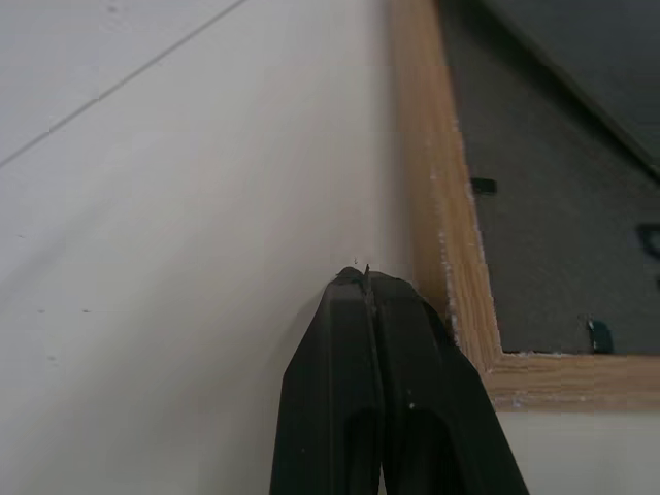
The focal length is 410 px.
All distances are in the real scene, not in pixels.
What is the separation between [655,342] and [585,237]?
28 mm

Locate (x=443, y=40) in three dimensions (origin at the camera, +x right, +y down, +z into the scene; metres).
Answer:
(0.040, -0.073, 0.142)

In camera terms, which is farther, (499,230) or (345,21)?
(345,21)

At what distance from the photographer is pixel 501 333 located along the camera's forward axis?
0.294ft

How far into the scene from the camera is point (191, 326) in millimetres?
98

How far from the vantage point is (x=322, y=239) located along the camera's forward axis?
11.0 cm

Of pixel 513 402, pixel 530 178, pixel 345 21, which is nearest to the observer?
pixel 513 402

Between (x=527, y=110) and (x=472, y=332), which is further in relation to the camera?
(x=527, y=110)

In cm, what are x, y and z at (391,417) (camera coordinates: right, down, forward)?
(0.9, 2.4, 5.9)

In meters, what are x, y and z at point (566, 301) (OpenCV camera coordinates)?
(0.053, 0.012, 0.091)

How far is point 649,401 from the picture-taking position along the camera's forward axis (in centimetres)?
8.0

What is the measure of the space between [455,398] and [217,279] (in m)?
0.07

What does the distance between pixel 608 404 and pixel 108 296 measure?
0.376 feet

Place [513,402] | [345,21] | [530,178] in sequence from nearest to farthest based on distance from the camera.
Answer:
[513,402] → [530,178] → [345,21]

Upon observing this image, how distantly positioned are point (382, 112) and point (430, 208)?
0.05 metres

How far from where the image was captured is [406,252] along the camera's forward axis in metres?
0.10

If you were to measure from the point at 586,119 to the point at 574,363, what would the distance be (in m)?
0.08

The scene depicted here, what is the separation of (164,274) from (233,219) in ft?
0.08

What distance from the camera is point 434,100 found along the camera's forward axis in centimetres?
11.1

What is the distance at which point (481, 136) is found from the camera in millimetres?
120

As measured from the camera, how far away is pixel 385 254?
0.11 meters

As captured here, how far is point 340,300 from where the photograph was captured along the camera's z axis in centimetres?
7.6

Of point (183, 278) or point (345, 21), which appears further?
point (345, 21)
